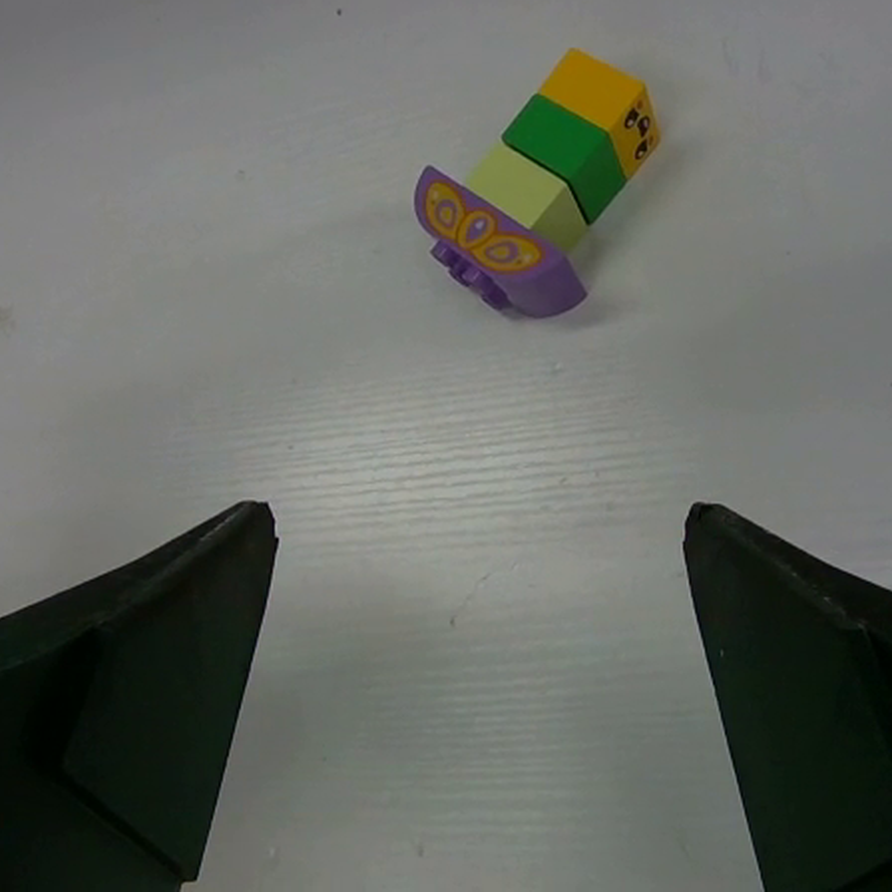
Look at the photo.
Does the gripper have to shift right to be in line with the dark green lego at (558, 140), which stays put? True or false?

true

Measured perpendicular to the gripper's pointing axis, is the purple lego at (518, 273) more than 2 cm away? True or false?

true

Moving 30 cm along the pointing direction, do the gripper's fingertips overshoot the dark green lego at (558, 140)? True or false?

true

